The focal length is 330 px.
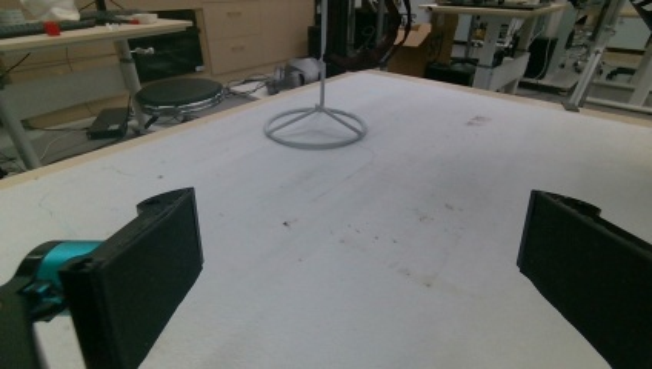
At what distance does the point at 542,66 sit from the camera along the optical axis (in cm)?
276.1

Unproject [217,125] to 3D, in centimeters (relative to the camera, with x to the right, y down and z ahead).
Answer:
(-15.0, -8.1, 45.9)

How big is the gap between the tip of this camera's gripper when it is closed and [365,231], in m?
0.162

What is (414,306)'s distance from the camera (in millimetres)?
210

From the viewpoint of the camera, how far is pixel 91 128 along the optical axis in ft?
6.355

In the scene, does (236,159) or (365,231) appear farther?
(236,159)

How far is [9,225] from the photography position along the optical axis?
0.273 meters

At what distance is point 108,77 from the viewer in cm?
169.5

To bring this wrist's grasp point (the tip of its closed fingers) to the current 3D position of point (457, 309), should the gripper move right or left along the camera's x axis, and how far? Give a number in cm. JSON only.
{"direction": "right", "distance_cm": 7.3}

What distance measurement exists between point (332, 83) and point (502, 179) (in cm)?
39.3

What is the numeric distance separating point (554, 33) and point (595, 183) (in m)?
3.098

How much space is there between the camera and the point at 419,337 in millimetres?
192

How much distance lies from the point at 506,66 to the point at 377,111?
6.340 ft

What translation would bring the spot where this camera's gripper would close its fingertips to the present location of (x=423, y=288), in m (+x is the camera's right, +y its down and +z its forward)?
(0.055, 0.062, 0.109)

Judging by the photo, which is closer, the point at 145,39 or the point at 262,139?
the point at 262,139

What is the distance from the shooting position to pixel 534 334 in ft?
0.637

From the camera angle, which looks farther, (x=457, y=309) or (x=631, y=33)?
(x=631, y=33)

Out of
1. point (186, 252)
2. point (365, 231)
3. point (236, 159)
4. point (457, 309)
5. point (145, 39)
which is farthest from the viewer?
point (145, 39)

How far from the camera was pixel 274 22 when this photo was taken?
295.8cm

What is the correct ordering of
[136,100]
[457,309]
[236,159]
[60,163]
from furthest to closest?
1. [136,100]
2. [60,163]
3. [236,159]
4. [457,309]

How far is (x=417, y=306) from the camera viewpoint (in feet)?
0.689

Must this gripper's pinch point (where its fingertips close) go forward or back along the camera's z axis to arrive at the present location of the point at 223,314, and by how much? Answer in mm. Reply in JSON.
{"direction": "forward", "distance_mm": 90}

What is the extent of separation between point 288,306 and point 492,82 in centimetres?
212.4

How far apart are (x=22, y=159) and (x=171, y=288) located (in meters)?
1.900

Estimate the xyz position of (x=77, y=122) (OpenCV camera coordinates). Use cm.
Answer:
(-161.3, -40.4, 214.7)

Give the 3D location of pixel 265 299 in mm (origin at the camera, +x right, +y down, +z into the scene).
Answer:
(-39, 73, 213)

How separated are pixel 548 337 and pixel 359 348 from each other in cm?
11.1
